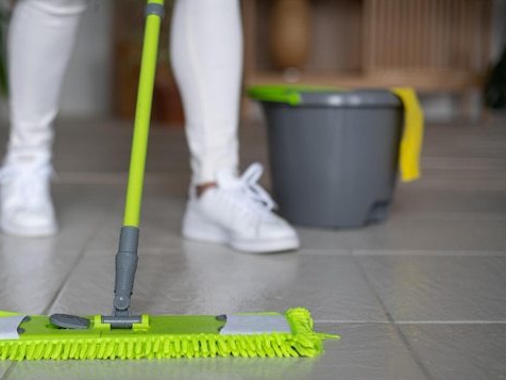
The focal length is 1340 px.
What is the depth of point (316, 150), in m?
2.546
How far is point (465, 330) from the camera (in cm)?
192.3
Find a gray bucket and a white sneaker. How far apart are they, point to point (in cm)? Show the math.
Gray bucket: at (332, 153), depth ≈ 254.0 cm
White sneaker: at (238, 215), depth ≈ 236.3 cm
Offset across the image ≈ 22.0 cm
Depth offset = 254.0 − 236.3 = 17.7 cm
Distance = √(offset across the image² + depth offset²) = √(22.0² + 17.7²) = 28.2 cm
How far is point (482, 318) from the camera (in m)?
1.972
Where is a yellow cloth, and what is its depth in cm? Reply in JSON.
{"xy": [410, 134], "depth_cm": 253.0}
